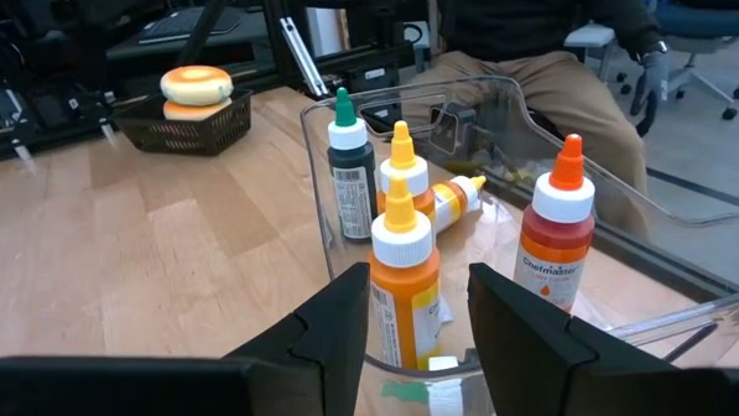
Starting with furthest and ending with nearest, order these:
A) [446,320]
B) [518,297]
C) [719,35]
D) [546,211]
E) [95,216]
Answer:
[719,35]
[95,216]
[446,320]
[546,211]
[518,297]

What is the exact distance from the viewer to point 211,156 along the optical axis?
0.520 m

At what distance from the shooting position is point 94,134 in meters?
0.622

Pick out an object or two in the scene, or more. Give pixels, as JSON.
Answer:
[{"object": "small black wire basket", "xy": [183, 124]}, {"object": "clear plastic tray", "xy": [317, 157]}]

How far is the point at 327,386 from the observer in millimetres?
61

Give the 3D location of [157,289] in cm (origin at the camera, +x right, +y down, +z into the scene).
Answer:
(-16.7, 6.4, 31.8)

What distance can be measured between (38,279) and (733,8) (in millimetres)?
2294

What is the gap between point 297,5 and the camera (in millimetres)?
732

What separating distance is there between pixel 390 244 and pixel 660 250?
0.759ft

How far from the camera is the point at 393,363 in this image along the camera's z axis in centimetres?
21.3

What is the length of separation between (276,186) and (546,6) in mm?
665

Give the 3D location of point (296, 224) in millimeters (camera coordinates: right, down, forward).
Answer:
(-67, 15, 372)

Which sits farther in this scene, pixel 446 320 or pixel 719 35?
pixel 719 35

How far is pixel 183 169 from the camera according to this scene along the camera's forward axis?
0.499 metres

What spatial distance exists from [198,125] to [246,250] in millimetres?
223

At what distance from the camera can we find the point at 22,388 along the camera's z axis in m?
0.037

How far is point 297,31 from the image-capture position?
73.1cm
